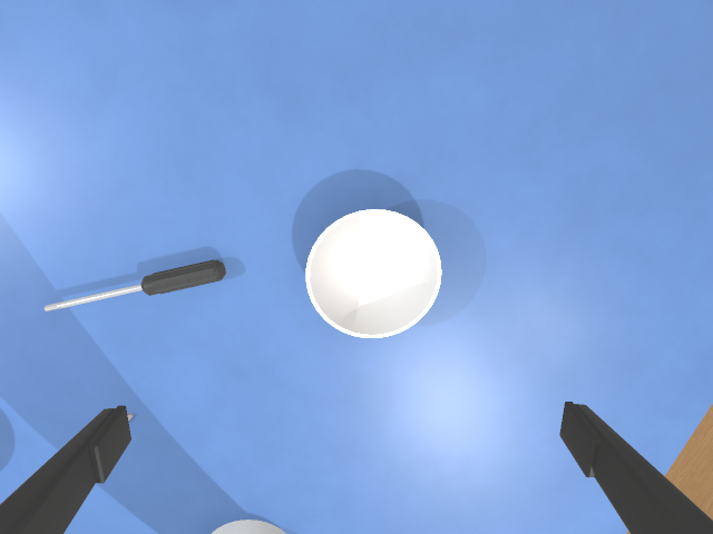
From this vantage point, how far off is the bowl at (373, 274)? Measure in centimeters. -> The depth is 38.6 cm.
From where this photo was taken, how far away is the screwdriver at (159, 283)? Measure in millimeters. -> 366 mm or so.
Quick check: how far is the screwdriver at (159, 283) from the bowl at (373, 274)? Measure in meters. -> About 0.159 m, straight-line.
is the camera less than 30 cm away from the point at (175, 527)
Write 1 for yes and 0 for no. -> 0
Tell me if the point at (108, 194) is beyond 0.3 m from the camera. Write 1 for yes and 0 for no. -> 1
